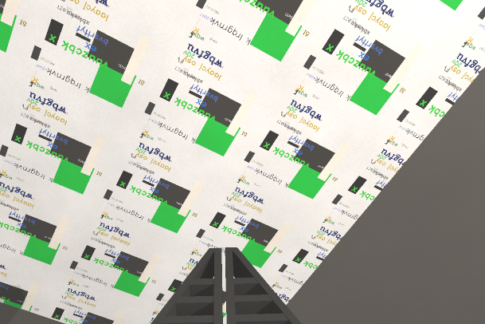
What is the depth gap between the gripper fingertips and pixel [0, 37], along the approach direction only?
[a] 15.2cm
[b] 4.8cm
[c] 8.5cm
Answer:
[c]
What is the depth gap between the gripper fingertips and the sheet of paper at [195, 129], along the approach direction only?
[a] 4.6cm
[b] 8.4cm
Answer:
[b]
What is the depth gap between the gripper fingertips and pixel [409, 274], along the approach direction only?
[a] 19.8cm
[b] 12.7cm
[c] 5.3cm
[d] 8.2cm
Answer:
[d]
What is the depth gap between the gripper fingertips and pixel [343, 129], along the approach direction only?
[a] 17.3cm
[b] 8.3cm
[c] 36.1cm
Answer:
[b]
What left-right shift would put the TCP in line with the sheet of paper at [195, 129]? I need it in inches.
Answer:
left by 0.5in
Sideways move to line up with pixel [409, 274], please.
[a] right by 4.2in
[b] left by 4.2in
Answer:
[a]
